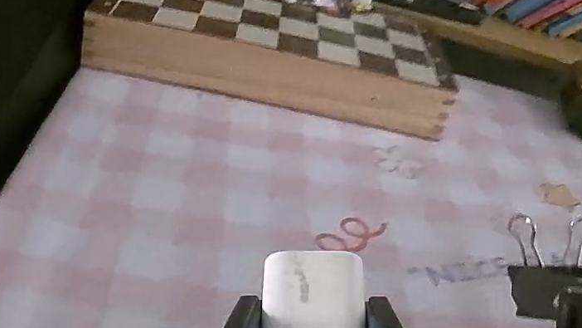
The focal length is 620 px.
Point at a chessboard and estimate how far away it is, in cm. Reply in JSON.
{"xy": [177, 26], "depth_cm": 44.5}
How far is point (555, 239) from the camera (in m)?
0.429
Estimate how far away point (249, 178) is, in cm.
39.5
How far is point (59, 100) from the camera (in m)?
0.413
